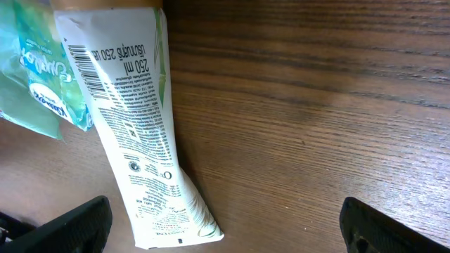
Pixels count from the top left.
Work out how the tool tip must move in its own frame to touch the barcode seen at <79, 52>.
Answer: left 60 mm; up 60 mm; forward 26 mm
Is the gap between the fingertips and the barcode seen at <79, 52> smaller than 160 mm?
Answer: yes
